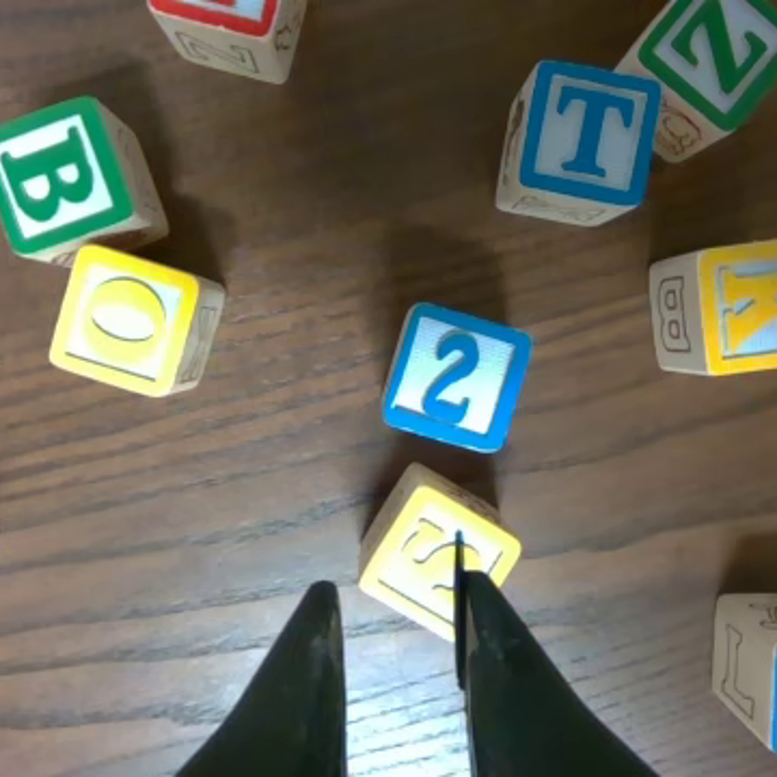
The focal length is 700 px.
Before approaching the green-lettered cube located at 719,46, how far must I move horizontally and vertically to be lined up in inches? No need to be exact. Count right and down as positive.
(3, -3)
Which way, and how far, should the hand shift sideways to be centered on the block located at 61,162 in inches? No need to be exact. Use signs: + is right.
-3
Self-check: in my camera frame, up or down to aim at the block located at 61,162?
up
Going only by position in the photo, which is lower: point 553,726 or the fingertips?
Point 553,726.
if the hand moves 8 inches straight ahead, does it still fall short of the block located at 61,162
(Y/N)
N.
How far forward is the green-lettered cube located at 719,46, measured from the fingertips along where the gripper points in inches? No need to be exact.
4
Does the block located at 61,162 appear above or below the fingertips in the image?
Above.
